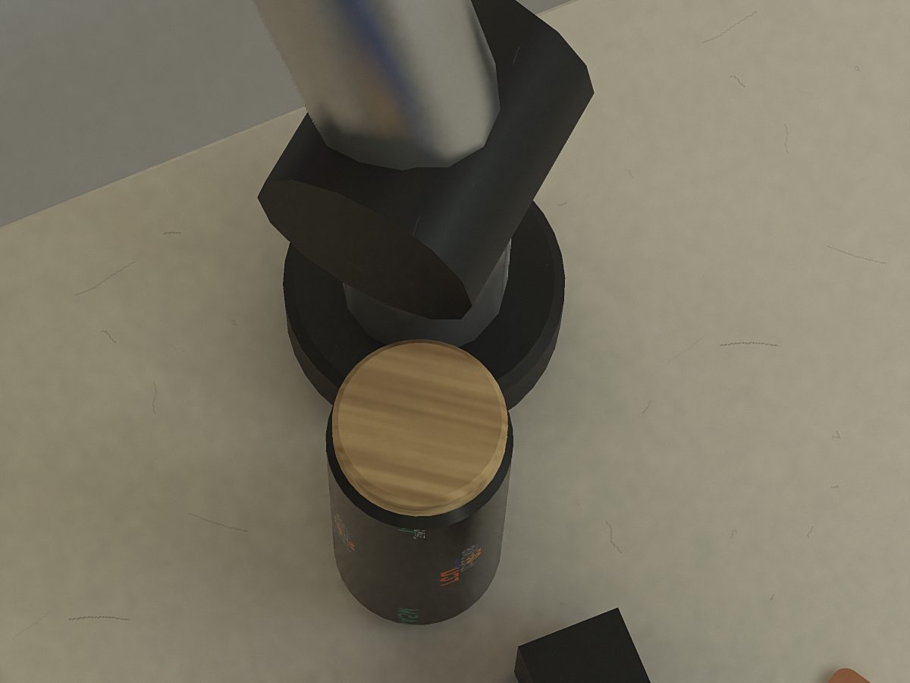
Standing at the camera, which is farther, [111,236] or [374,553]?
[111,236]

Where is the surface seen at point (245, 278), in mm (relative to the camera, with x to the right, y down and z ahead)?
(-79, -24, 1107)

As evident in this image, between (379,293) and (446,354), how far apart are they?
4.5 cm

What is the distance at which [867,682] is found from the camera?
41.53 inches

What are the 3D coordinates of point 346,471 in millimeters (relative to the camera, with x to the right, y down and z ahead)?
(-35, 41, 933)

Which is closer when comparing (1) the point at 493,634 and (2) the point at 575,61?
(2) the point at 575,61

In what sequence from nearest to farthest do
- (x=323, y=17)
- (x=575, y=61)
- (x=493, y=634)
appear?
(x=323, y=17) → (x=575, y=61) → (x=493, y=634)

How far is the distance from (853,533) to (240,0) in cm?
42.8

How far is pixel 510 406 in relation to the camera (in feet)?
3.56

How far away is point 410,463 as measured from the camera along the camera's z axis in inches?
36.53

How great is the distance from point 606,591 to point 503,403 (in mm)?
155

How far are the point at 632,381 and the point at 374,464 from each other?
19.3cm

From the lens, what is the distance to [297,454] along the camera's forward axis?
108.4 centimetres

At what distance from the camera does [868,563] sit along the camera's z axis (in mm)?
1074

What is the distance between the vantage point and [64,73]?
1.34 m

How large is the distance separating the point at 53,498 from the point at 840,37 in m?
0.35

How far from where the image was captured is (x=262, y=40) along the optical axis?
139.4 cm

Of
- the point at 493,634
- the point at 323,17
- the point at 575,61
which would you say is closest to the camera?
the point at 323,17

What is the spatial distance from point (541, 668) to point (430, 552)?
79 mm

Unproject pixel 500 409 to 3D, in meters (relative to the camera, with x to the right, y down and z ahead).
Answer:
(0.015, 0.022, 0.934)

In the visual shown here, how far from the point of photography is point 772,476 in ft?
3.56

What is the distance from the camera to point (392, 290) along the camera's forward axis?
3.165 feet

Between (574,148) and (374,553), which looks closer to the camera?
(374,553)
